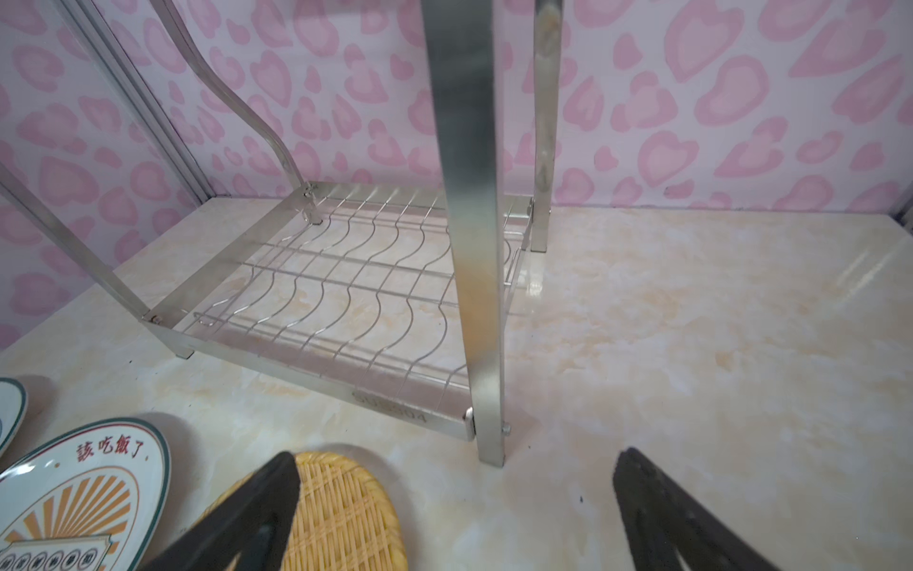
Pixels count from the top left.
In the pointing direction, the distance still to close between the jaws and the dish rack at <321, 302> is 306 mm.
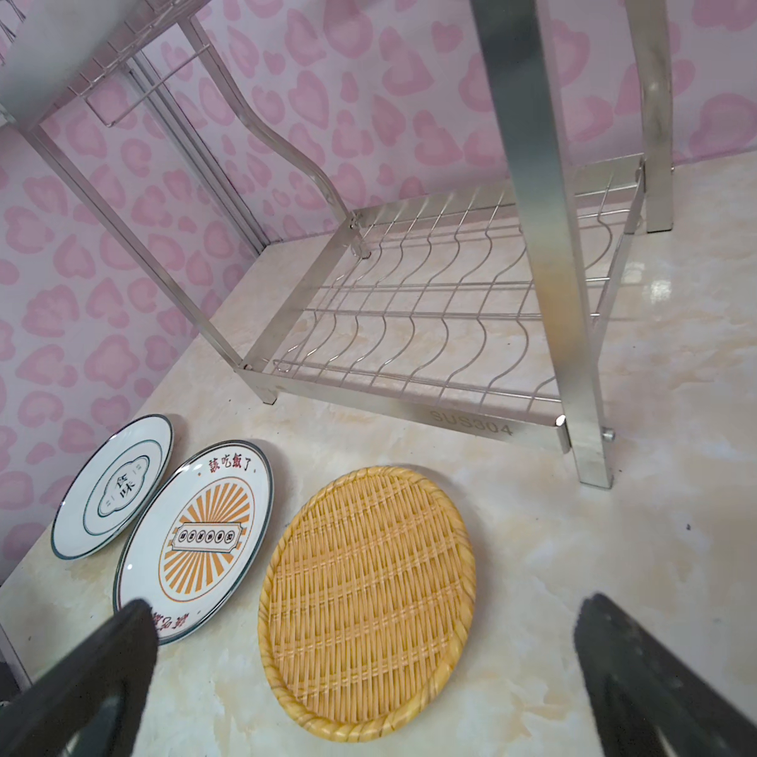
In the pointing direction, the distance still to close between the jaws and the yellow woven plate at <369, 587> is 163 mm.
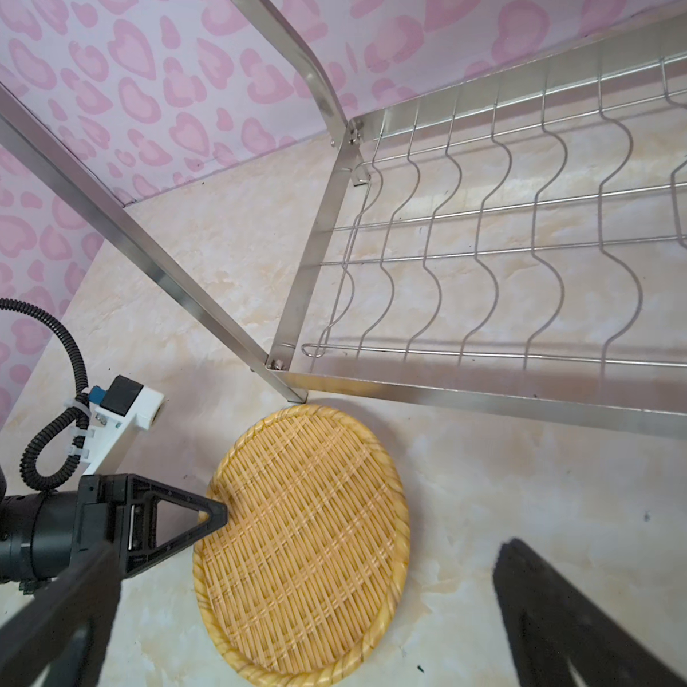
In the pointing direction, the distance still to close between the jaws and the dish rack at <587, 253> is 233 mm.
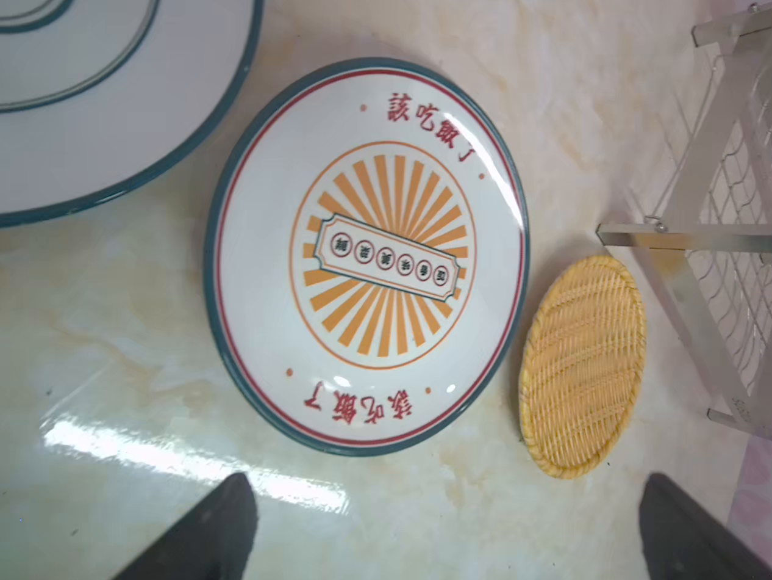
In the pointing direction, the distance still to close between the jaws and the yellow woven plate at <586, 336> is 237 mm.
